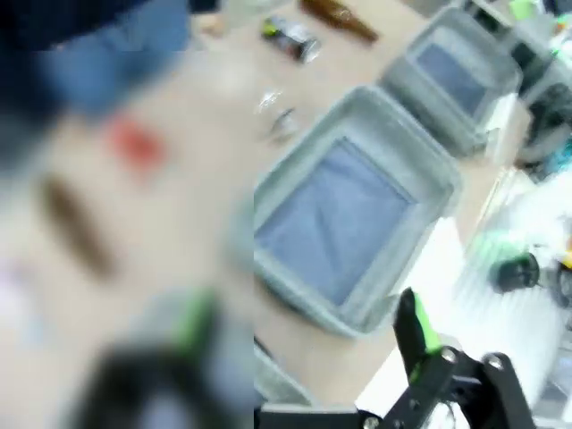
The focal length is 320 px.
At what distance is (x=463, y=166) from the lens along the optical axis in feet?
1.63

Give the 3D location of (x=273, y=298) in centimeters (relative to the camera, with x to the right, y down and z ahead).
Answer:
(-2.2, 7.8, 37.0)

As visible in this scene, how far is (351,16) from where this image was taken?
0.53 meters

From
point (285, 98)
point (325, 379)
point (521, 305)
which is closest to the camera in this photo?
point (325, 379)

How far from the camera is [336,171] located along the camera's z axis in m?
0.45

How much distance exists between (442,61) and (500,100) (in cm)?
14.6

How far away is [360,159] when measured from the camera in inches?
18.46

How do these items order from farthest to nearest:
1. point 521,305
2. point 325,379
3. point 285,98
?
point 521,305, point 285,98, point 325,379

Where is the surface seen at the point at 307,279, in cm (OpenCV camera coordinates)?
(1.7, 5.8, 38.4)

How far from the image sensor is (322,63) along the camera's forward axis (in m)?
0.49

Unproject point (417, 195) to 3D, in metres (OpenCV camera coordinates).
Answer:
(0.185, -0.053, 0.451)

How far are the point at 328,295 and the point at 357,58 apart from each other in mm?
408

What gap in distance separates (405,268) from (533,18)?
4.376ft

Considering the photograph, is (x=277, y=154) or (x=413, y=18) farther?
(x=413, y=18)

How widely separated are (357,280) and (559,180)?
1.720 feet

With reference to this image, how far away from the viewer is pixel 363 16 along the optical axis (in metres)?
0.54

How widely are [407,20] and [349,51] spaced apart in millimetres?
207

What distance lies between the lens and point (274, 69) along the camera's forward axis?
1.548 feet

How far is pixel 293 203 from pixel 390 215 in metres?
0.14

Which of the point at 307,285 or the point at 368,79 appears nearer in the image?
the point at 307,285

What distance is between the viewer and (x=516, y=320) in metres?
0.61

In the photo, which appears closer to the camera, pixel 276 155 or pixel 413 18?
pixel 276 155

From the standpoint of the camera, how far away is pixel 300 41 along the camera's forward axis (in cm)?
46.4
